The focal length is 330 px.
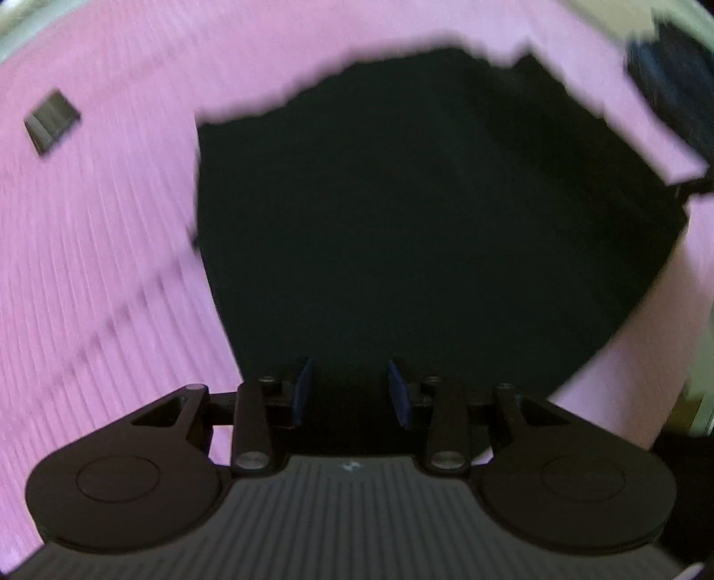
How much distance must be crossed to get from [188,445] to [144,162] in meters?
0.296

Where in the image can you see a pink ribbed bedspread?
(103, 232)

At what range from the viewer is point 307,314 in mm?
218

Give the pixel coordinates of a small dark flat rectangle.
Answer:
(51, 121)

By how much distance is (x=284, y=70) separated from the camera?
303 millimetres

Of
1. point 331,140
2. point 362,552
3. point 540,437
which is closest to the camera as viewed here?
point 362,552

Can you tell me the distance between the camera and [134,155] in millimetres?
256

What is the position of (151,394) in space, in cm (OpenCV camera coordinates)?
(-14.3, 7.3, 19.7)

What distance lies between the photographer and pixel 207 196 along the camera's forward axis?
24.1 centimetres

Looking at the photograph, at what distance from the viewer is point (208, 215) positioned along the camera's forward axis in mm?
237

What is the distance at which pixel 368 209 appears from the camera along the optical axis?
242 millimetres

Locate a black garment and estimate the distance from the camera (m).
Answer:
(424, 214), 0.243 m

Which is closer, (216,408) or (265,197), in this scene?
(216,408)

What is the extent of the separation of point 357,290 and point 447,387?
0.432 ft

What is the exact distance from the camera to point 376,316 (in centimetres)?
21.9

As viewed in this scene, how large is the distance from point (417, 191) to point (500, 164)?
90 millimetres

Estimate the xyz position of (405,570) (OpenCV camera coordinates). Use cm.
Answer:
(0.8, 4.1, 3.6)

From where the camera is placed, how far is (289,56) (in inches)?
12.34

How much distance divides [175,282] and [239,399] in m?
0.171

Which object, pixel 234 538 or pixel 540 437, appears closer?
pixel 234 538
